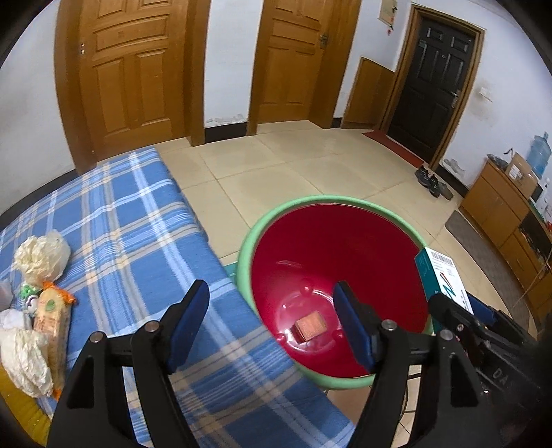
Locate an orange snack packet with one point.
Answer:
[52, 317]

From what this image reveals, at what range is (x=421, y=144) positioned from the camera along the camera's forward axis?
6.599 feet

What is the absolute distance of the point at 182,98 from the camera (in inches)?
49.30

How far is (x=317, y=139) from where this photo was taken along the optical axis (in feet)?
5.744

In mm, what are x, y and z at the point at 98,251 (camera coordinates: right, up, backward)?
(-172, -23, -154)

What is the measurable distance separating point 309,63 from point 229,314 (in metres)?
2.210

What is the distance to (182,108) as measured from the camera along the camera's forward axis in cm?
131.5

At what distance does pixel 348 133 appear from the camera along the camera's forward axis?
2048 mm

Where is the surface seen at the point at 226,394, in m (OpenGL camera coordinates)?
(-0.031, -0.109, -0.105)

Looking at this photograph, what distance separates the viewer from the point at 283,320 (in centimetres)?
38.2

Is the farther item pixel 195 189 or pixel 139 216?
pixel 195 189

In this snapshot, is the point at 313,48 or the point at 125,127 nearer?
the point at 125,127

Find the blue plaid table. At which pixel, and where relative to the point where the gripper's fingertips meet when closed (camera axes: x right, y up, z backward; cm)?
(131, 221), offset (-14.8, 4.2, -5.5)

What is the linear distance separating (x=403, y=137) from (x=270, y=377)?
9.722ft

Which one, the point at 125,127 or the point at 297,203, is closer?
the point at 297,203

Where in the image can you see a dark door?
(435, 79)

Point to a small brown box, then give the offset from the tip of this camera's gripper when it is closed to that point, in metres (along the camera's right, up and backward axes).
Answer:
(311,326), offset (0.069, -0.145, -0.225)

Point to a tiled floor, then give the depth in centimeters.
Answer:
(276, 165), 134.5 centimeters

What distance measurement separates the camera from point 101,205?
0.192 metres

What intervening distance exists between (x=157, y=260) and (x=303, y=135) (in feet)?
6.081

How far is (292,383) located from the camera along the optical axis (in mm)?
116

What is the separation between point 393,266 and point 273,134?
164.3 centimetres

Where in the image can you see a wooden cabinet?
(500, 210)
